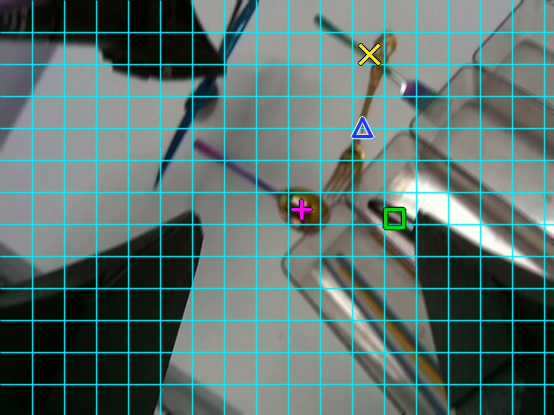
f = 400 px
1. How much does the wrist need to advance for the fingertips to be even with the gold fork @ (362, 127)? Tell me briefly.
Approx. 0.222 m.
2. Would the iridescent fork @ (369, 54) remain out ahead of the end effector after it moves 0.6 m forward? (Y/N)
N
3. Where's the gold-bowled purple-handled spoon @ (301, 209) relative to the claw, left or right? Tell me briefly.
Left!
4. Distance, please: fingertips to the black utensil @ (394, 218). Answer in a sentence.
The black utensil @ (394, 218) is 0.234 m away.
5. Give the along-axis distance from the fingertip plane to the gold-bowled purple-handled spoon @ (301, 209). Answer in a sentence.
I'd say 0.146 m.
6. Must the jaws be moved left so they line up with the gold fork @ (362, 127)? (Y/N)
N
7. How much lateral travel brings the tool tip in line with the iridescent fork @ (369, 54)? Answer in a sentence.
I'd say 0.054 m to the right.
